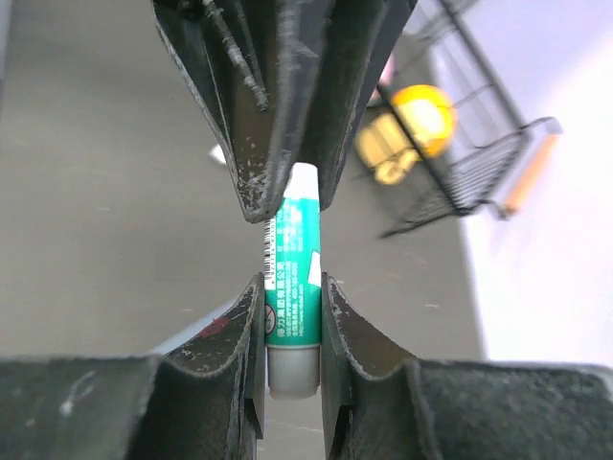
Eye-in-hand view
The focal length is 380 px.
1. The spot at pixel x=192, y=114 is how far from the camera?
Maybe 19.1 in.
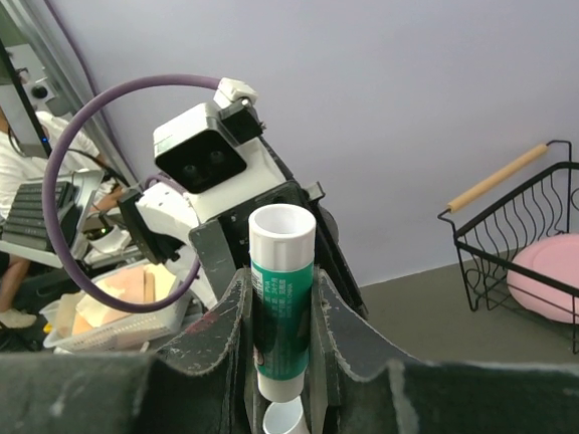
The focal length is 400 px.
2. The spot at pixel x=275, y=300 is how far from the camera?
Maybe 4.5 in.
